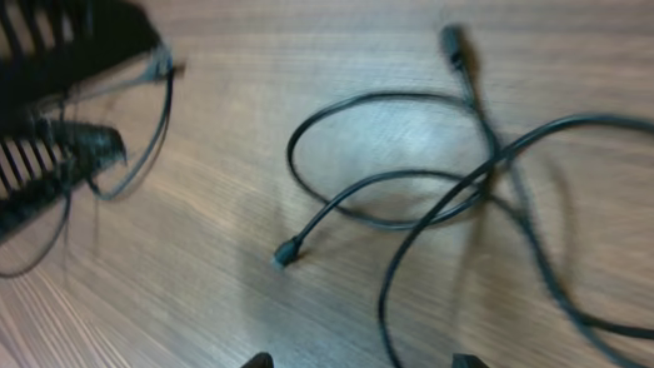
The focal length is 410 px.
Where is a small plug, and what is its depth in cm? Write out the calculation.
Location: (285, 255)
Edges: (276, 264), (299, 241)
Size in the image = sqrt((299 - 276)^2 + (264 - 241)^2) = 33 px
Real size: about 1.9 cm
Depth = focal length * real size / size in the image = 410 * 1.9 / 33 = 23.6 cm
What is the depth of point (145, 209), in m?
0.314
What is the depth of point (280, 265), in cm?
23.4
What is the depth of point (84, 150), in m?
0.187
